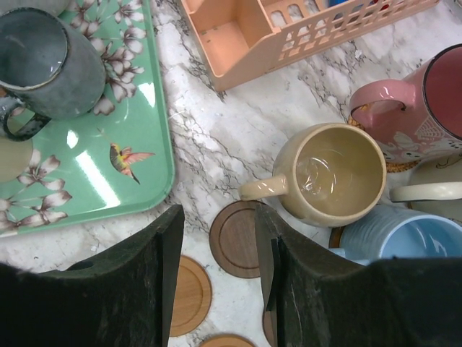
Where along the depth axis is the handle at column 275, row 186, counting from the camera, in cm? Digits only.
25.6
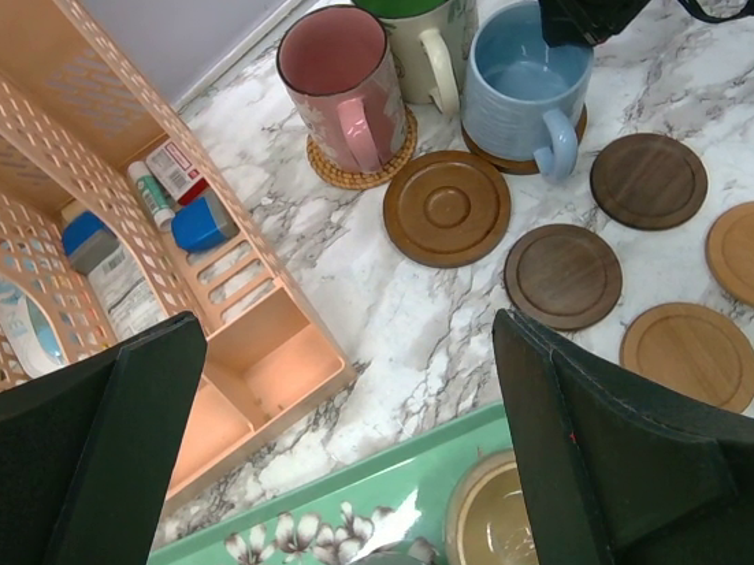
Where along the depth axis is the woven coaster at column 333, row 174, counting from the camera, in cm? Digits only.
50.1
